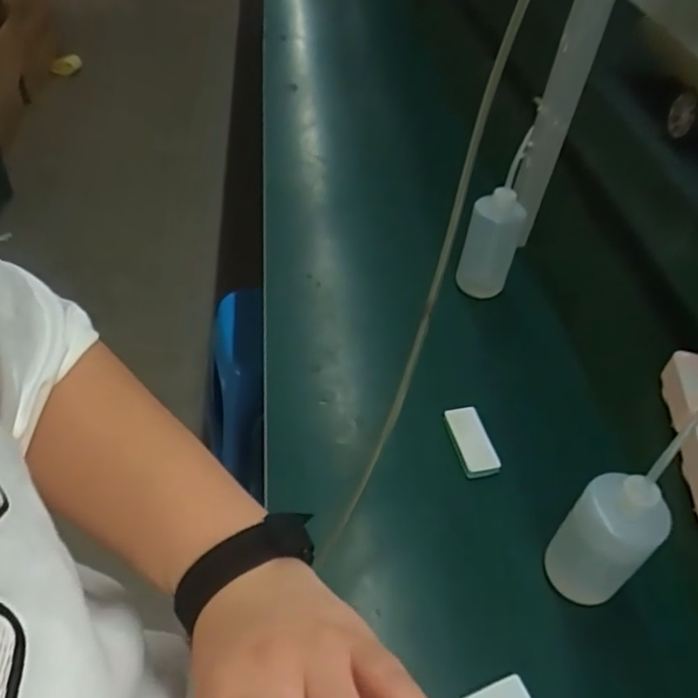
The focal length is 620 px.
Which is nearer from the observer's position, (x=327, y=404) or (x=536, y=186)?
(x=327, y=404)

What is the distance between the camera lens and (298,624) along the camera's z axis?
254 millimetres

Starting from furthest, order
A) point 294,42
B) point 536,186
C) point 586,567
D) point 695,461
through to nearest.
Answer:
point 294,42 > point 536,186 > point 695,461 > point 586,567

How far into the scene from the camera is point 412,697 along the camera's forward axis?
8.77 inches

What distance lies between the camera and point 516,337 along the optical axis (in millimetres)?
805

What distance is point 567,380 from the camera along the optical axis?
79.8cm

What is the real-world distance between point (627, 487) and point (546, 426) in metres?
0.270

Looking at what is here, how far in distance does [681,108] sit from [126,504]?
1.351 metres

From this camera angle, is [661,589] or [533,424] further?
[533,424]

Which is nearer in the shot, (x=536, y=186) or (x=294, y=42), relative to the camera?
(x=536, y=186)

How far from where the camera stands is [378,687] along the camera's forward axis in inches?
8.93

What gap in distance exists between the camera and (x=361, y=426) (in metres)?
0.751

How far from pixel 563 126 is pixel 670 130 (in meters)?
0.626

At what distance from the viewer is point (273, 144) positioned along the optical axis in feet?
4.118

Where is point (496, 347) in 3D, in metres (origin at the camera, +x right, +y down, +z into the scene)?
(0.191, -0.002, 0.805)

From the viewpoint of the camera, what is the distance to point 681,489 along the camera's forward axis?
0.759m

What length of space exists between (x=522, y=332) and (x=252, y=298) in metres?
0.613

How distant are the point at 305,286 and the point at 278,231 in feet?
1.147

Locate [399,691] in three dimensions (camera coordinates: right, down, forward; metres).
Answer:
(0.018, 0.124, 0.224)

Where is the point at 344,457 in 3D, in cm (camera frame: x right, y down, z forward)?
(-0.6, 13.1, 74.4)

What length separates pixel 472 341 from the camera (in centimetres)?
81.2

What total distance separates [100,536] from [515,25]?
456 mm

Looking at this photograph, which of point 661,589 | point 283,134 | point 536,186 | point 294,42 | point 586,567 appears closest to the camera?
point 586,567
